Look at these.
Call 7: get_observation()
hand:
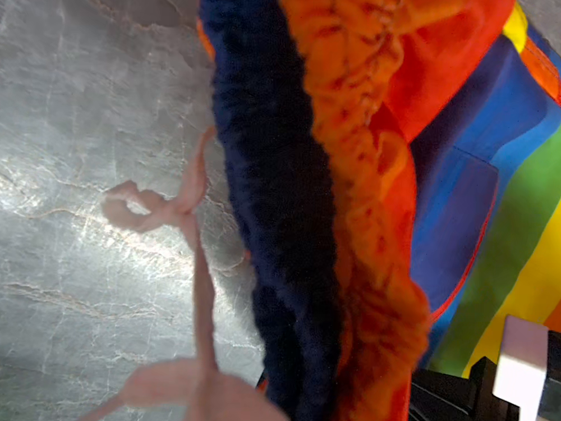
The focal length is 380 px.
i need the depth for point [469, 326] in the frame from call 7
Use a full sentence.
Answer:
The distance from the camera to point [469, 326] in the frame from call 7 is 11.4 in.
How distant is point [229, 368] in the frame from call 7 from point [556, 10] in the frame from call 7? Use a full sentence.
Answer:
The Euclidean distance from point [556, 10] in the frame from call 7 to point [229, 368] in the frame from call 7 measures 12.5 in.
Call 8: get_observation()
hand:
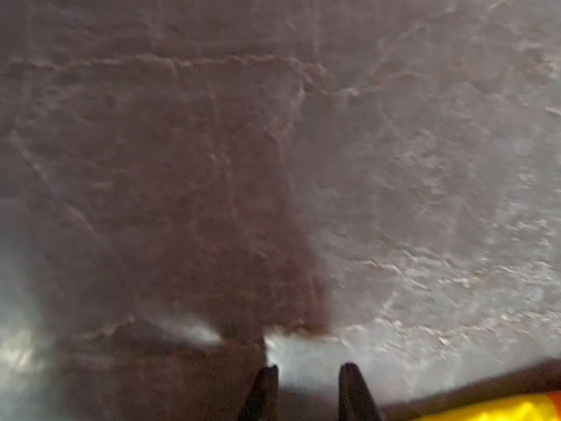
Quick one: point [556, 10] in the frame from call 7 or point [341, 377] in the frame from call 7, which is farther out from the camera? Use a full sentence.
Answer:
Between point [341, 377] in the frame from call 7 and point [556, 10] in the frame from call 7, the object deeper in the scene is point [556, 10] in the frame from call 7.
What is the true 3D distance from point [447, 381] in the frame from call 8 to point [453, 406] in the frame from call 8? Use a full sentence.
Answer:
The segment joining point [447, 381] in the frame from call 8 and point [453, 406] in the frame from call 8 has a length of 0.5 in.
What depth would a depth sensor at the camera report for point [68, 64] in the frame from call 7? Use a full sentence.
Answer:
Point [68, 64] in the frame from call 7 sits 6.7 in from the camera.
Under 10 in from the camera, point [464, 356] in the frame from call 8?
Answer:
Yes.
